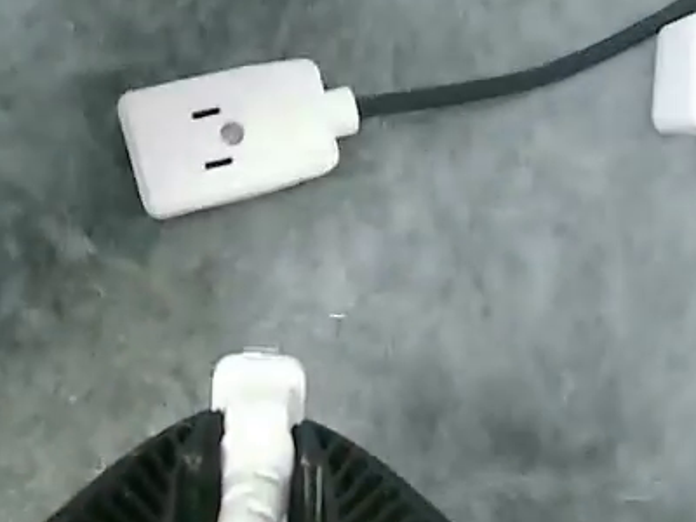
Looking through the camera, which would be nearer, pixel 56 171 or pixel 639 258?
pixel 56 171

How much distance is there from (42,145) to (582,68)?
14.7 centimetres

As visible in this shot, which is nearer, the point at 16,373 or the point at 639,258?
the point at 16,373

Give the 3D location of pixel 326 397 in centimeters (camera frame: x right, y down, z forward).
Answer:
(-0.6, 3.8, 21.3)

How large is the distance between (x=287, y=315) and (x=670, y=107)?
4.69 inches

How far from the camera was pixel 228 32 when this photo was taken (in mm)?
209

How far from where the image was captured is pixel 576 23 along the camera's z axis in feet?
0.744

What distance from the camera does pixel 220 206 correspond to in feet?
0.681

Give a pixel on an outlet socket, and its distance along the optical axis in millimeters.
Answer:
(230, 134), 190 millimeters

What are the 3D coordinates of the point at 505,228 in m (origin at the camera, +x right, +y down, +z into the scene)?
(0.044, -0.009, 0.222)

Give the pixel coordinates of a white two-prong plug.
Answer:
[256, 390]

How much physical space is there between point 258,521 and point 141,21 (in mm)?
141

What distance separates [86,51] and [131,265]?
0.055 meters

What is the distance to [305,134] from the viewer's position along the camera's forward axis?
0.639ft

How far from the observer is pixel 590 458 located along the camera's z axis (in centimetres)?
22.6

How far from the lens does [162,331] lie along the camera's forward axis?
8.08 inches

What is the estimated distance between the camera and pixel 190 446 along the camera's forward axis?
117 mm

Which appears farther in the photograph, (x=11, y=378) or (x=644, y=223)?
(x=644, y=223)

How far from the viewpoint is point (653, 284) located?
23.0cm
